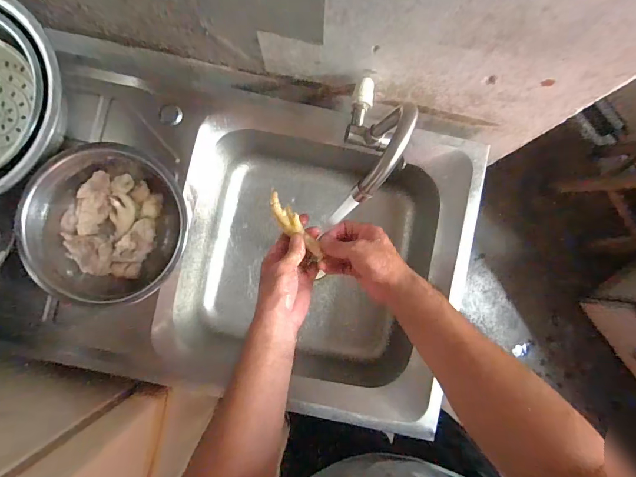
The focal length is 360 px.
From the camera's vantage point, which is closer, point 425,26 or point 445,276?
point 425,26

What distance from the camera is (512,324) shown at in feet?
4.696

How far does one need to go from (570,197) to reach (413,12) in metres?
1.466

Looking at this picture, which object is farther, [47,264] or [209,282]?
[209,282]

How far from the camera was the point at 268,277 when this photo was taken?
46.6 cm

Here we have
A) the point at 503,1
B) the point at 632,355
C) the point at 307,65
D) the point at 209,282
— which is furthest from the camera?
the point at 632,355

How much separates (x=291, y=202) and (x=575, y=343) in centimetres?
150.0

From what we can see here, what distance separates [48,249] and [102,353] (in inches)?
7.68

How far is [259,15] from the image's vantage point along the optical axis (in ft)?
1.528

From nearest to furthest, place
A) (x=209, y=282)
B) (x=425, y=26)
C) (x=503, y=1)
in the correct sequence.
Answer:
1. (x=503, y=1)
2. (x=425, y=26)
3. (x=209, y=282)

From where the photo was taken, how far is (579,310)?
1.495 metres

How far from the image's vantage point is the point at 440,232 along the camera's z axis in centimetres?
63.8

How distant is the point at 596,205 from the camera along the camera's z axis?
1.402 metres

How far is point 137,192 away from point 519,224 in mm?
1751

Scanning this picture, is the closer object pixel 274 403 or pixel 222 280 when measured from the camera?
pixel 274 403

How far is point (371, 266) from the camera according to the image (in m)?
0.422

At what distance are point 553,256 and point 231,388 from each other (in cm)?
170.9

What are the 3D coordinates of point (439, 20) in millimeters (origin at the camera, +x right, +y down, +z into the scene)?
(132, -239, 395)

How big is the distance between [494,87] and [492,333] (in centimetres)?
116.7

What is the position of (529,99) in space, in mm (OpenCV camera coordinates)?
(297, -196, 506)

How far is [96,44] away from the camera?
23.58 inches

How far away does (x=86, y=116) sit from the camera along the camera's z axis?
0.610 m

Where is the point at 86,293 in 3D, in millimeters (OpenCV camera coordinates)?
(-357, 85, 553)
